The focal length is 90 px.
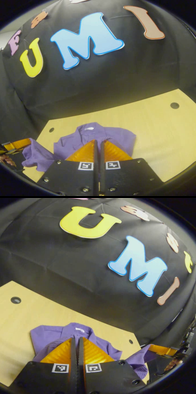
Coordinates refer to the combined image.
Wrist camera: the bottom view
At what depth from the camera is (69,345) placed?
0.102 meters

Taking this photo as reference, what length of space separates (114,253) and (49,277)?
0.441 meters

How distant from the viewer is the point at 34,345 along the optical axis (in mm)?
225

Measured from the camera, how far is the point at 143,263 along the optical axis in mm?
529

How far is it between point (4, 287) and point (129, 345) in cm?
102.1

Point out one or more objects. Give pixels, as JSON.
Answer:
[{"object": "lifted sleeve", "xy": [140, 360]}, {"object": "purple collared cloth garment", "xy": [77, 334]}]

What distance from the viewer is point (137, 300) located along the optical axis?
65.1cm

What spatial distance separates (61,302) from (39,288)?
19.3cm

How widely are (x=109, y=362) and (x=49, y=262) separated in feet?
1.902

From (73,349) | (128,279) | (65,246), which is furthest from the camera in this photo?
(128,279)

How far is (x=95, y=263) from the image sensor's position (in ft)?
1.687

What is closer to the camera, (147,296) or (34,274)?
(34,274)

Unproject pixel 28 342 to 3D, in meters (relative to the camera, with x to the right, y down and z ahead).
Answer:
(-0.252, 0.204, 0.229)

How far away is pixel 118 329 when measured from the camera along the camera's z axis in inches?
29.30

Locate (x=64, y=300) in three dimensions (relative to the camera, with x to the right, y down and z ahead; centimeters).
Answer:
(-22.5, 3.5, 58.2)

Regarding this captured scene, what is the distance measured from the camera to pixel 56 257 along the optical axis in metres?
0.457

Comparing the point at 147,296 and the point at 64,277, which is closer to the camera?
the point at 64,277

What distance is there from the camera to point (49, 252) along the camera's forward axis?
435 millimetres
